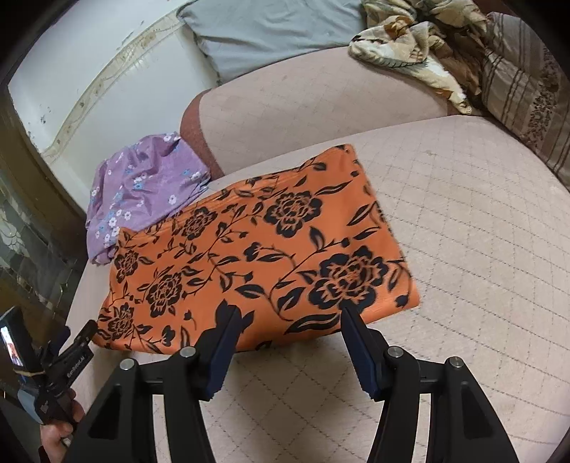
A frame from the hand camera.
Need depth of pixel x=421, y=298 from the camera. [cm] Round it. 18
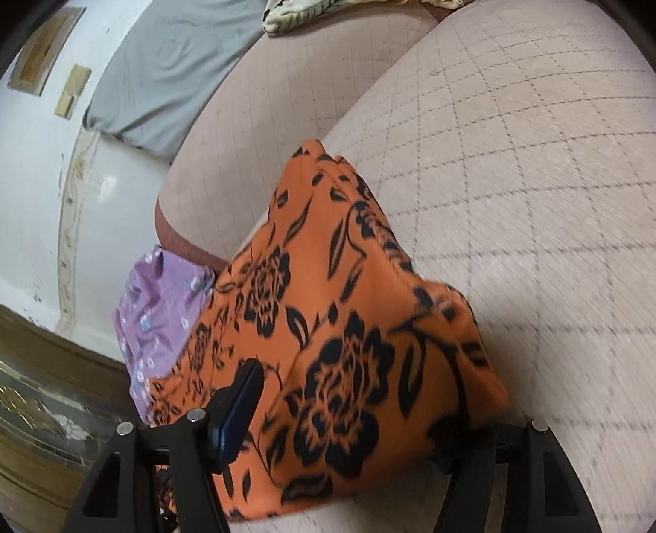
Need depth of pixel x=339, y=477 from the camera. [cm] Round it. 8
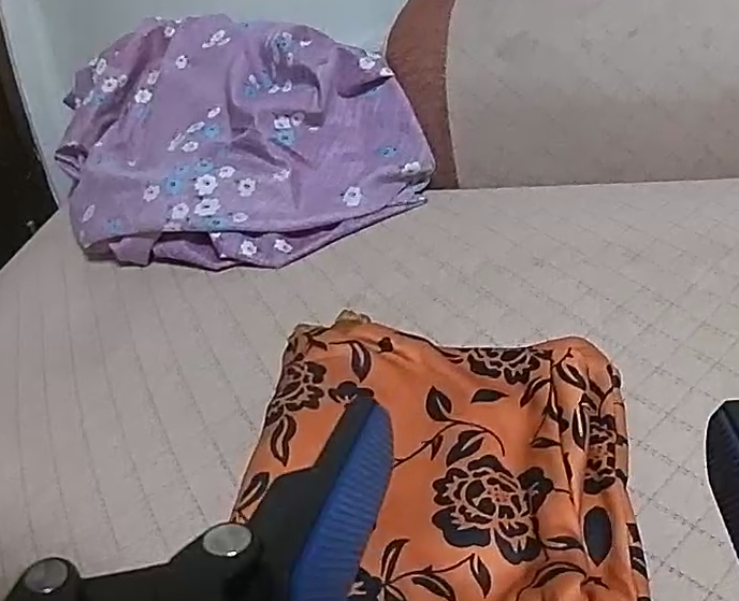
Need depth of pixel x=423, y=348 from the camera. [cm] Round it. 46
